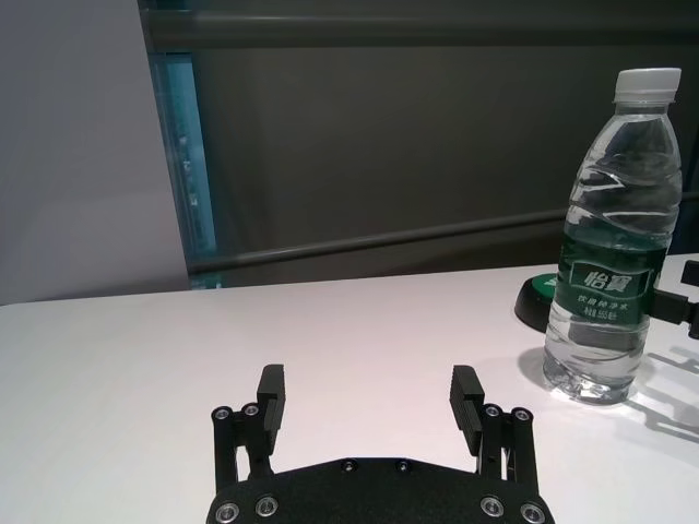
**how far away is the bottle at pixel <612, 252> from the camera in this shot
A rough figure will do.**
Its depth is about 28 centimeters.

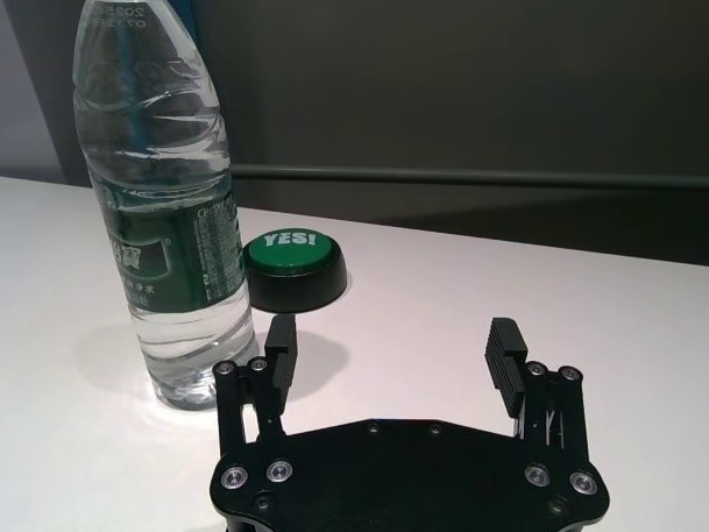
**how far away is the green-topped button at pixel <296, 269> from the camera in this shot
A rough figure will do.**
Its depth is about 33 centimeters.

